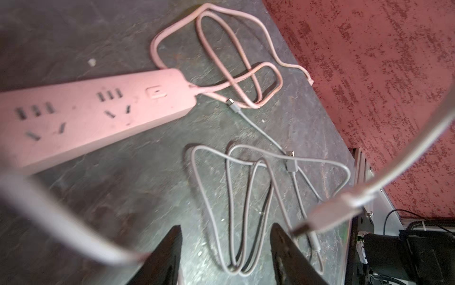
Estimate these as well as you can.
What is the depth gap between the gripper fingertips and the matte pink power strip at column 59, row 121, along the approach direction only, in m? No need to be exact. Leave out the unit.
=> 0.04
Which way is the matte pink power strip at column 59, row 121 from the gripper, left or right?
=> left
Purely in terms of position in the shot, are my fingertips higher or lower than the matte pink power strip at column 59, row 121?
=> lower
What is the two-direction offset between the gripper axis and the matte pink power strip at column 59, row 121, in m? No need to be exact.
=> left: 0.11, then up: 0.05
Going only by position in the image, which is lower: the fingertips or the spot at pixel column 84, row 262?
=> the spot at pixel column 84, row 262
